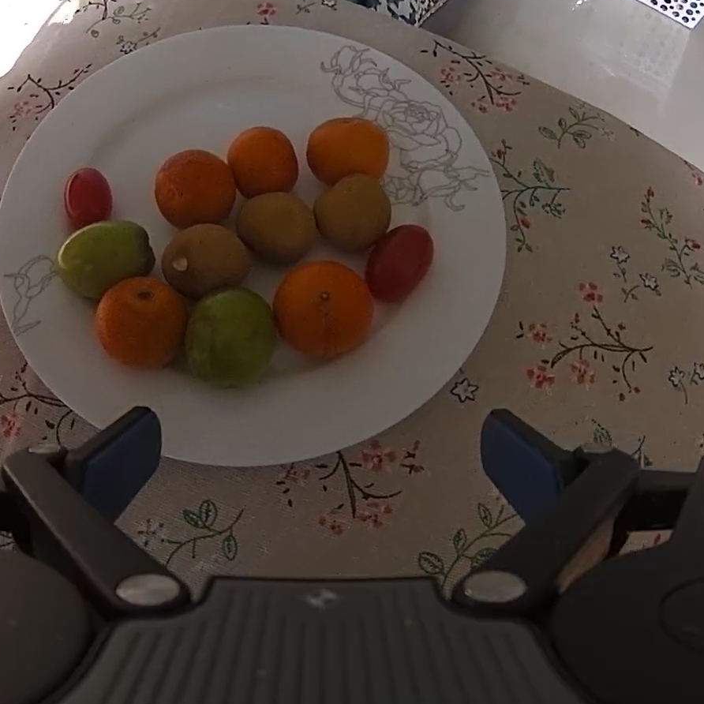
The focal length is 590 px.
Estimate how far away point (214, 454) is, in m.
0.180
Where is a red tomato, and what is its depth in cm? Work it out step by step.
Pixel: (400, 259)
Edges: (377, 243), (420, 281)
Span in the image = sqrt((420 - 377)^2 + (281 - 243)^2) = 57 px
Actual span: about 2.1 cm
Depth = focal length * actual span / span in the image = 590 * 2.1 / 57 = 21.7 cm
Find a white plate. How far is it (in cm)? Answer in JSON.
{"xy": [185, 91], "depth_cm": 26.0}
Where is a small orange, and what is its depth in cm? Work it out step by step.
Pixel: (194, 188)
Edges: (155, 193), (235, 183)
Span in the image = sqrt((235 - 155)^2 + (193 - 183)^2) = 81 px
Actual span: about 3.0 cm
Depth = focal length * actual span / span in the image = 590 * 3.0 / 81 = 21.9 cm
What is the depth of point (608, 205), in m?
0.254
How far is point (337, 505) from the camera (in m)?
0.189
